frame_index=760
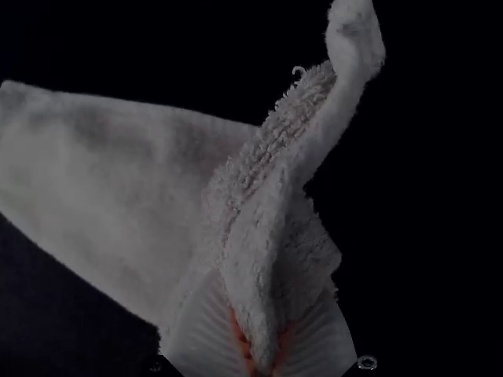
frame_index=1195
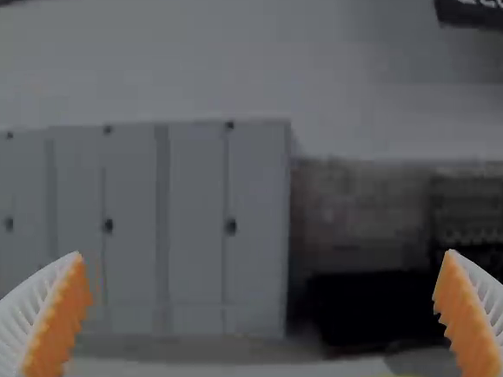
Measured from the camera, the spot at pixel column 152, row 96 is 420.6 cm away.
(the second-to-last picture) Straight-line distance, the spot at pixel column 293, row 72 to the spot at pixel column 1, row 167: 15.8 cm.
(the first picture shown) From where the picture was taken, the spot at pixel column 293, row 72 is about 22.4 cm away.
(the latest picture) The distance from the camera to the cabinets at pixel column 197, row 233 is 372.1 cm.
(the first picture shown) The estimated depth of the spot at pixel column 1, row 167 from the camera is 16.7 cm.
